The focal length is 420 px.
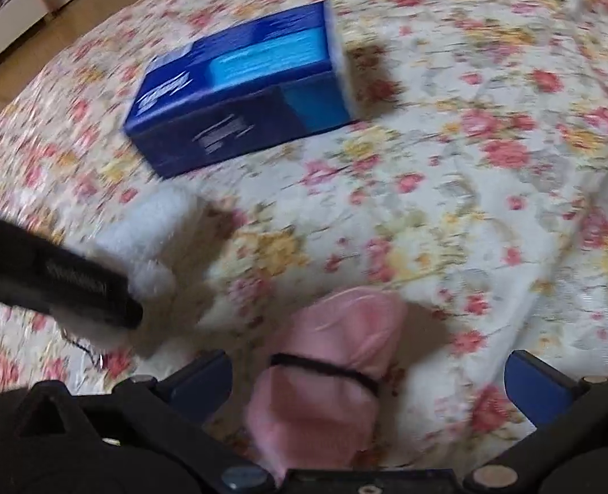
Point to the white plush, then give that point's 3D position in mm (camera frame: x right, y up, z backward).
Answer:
[149,228], at (-86, 10, -227)

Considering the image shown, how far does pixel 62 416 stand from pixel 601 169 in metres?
0.260

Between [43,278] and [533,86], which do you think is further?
[533,86]

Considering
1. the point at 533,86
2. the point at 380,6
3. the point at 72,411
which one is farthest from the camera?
the point at 380,6

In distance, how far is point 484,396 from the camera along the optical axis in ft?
0.541

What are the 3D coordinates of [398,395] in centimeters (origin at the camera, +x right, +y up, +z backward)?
(4.0, -6.6, -17.8)

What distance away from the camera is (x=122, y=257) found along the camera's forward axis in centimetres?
21.8

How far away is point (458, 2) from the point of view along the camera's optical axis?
1.077 feet

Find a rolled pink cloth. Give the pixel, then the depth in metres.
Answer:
(327, 388), 0.161 metres

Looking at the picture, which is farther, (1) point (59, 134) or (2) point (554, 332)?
(1) point (59, 134)

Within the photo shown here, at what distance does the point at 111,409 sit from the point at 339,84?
220 millimetres

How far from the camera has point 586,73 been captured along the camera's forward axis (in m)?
0.242

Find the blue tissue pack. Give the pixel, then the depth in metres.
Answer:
(241, 90), 0.248 metres

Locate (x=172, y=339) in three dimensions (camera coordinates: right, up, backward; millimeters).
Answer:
(-76, -51, -231)

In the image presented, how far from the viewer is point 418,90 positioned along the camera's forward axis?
0.896 ft

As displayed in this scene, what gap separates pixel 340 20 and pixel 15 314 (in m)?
0.379

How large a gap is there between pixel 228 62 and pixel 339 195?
4.58 inches

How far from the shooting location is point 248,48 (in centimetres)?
26.1

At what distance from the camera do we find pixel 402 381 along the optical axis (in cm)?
18.1

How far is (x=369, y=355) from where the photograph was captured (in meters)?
0.162
